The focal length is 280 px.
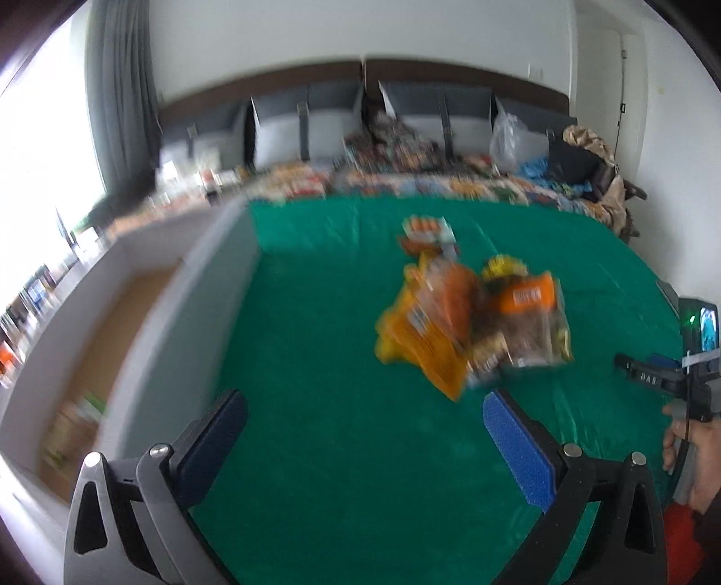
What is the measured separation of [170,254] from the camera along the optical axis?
434mm

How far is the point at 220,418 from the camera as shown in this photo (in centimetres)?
8.5

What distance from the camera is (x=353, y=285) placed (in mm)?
371

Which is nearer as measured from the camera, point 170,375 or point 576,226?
point 170,375

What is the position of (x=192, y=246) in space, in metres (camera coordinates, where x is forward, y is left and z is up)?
(0.430, 0.298, 0.087)

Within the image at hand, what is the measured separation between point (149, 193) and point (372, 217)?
5.074ft

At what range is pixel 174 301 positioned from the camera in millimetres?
219

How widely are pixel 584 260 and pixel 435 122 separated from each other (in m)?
1.05

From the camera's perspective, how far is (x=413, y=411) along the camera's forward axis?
23.3 cm

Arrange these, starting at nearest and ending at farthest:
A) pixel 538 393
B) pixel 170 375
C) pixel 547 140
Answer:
pixel 170 375 < pixel 538 393 < pixel 547 140

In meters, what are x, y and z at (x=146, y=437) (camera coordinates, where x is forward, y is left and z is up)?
(0.145, 0.166, -0.107)

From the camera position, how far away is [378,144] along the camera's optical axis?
44.32 inches

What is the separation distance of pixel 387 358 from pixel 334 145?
1189 mm

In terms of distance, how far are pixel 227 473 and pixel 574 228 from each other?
81.1 cm

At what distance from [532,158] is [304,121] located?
116.2 centimetres

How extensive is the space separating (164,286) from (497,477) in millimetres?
533

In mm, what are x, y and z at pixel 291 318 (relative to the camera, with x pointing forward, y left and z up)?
(328, 83, -31)

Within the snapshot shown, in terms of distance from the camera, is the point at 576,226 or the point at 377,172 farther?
the point at 377,172

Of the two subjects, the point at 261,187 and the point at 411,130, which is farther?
the point at 411,130

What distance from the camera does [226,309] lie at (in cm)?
32.0

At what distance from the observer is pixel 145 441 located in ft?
0.46

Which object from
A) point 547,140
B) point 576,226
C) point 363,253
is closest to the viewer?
point 363,253

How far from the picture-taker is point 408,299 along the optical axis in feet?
0.95
